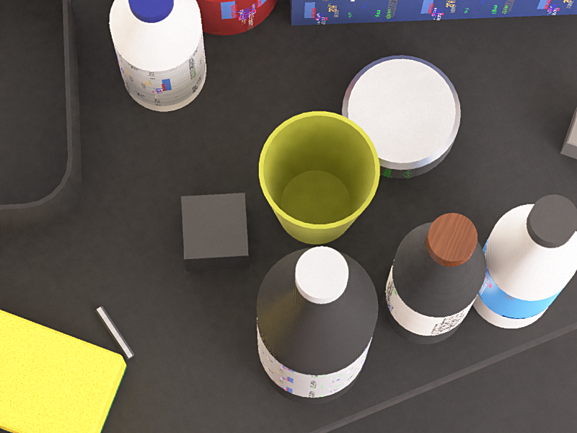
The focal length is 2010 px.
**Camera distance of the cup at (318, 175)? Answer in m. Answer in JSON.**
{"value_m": 1.46}

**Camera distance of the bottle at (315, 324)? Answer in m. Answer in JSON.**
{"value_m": 1.20}

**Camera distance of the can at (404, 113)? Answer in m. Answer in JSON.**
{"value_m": 1.43}

